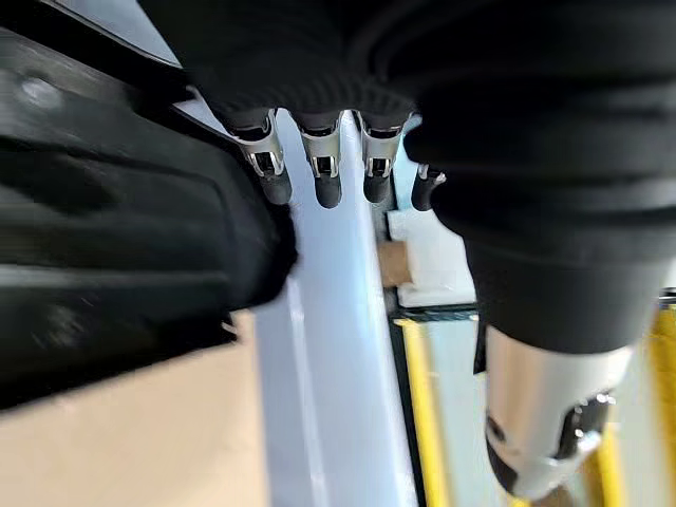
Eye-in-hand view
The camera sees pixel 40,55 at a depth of 128 millimeters.
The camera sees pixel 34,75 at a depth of 127 millimeters.
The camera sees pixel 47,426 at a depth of 127 millimeters.
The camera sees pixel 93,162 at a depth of 146 millimeters.
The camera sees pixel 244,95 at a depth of 80 millimeters.
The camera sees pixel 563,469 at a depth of 74 millimeters.
